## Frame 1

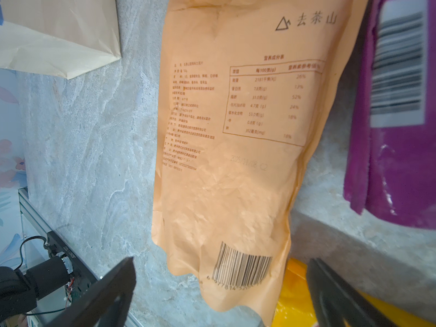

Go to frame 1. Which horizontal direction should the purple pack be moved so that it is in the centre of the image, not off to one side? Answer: left
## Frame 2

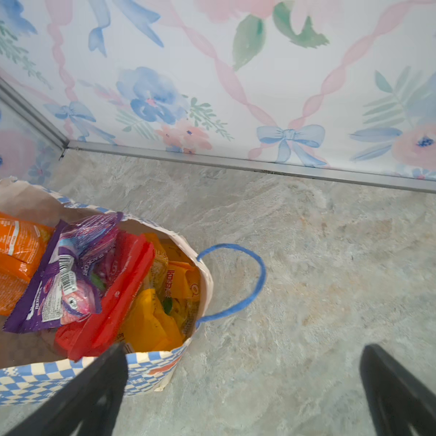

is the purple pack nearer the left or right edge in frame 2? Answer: left
